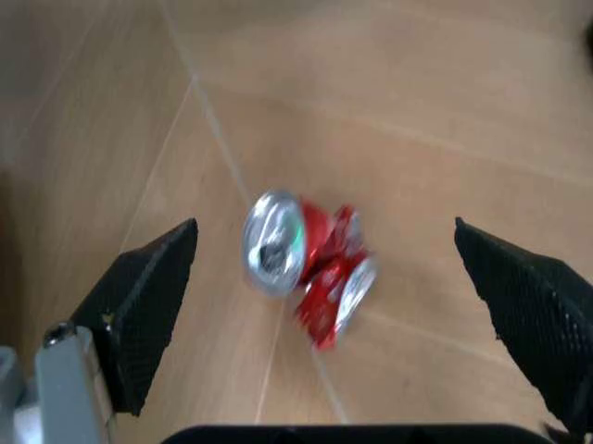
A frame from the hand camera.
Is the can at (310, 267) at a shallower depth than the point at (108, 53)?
Yes
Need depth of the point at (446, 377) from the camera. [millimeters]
214 mm
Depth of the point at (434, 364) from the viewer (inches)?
8.5 in
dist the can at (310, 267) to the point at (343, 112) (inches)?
6.0 in
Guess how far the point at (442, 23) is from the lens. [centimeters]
32.8 cm
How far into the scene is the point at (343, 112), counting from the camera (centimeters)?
29.4 cm
